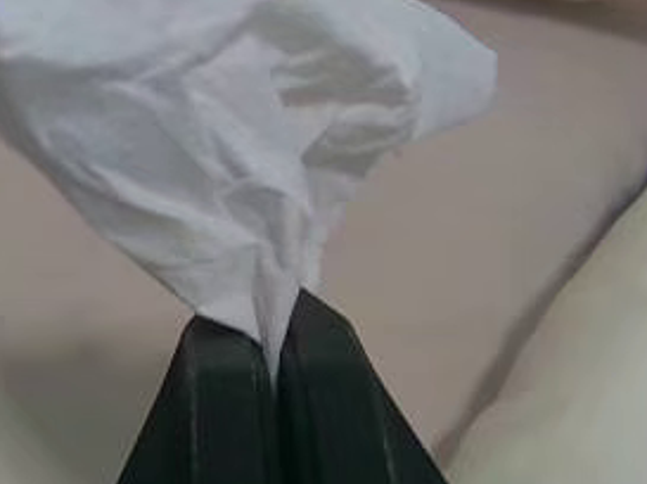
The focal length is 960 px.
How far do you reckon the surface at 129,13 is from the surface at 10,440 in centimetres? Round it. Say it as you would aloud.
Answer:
Nineteen centimetres
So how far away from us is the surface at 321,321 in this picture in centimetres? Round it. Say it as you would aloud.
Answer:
Ten centimetres
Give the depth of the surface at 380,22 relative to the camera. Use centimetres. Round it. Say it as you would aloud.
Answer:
Ten centimetres
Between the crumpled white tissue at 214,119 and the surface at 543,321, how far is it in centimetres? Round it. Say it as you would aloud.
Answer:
Twenty-three centimetres
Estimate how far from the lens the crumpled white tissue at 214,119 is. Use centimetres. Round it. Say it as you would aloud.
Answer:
Ten centimetres
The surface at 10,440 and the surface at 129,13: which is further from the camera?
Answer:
The surface at 10,440
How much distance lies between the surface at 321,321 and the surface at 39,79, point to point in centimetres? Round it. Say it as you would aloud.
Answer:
Four centimetres
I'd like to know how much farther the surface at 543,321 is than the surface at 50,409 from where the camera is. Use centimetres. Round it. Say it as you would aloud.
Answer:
Four centimetres
